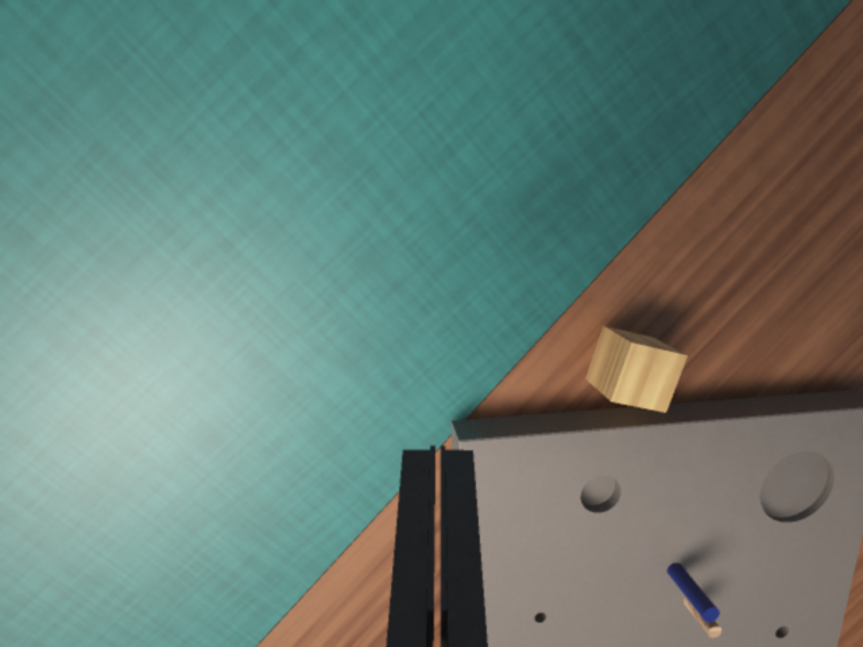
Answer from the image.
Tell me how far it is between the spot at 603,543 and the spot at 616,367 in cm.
7.1cm

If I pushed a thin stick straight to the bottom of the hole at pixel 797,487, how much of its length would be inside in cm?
0.3cm

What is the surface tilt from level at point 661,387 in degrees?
0°

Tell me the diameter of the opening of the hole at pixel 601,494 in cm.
1.5cm

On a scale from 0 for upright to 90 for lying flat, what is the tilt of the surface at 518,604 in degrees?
90°

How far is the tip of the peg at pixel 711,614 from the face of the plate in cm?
2.2cm

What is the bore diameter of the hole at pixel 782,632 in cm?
0.6cm

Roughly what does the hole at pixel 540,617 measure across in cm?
0.5cm

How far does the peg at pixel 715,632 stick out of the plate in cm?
1.6cm

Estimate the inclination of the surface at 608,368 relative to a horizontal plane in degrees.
90°

